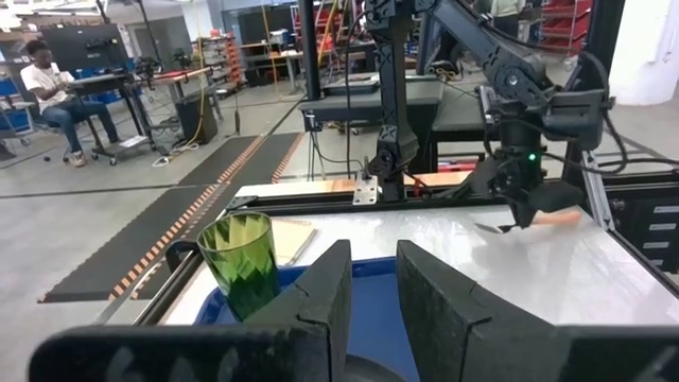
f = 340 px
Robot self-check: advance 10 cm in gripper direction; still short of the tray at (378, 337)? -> Yep
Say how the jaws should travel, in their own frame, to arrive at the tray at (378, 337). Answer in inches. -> Shift 1.4 in to the right, 10.6 in down and 10.1 in forward.
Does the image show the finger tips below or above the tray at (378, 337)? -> The finger tips appear above the tray at (378, 337) in the image.
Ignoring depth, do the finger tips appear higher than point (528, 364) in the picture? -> Yep.
